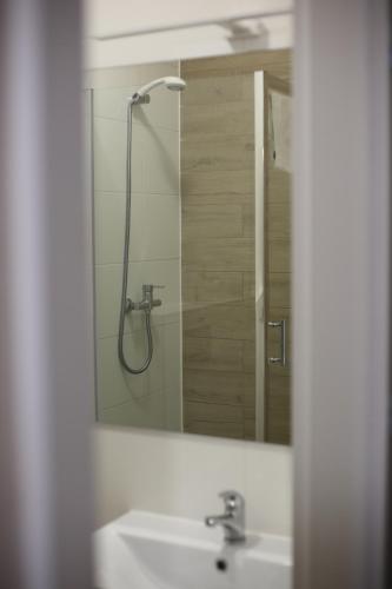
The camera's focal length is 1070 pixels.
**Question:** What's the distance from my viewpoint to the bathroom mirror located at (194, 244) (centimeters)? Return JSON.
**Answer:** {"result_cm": 260.4}

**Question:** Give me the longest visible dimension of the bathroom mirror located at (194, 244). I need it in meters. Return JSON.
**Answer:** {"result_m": 0.900}

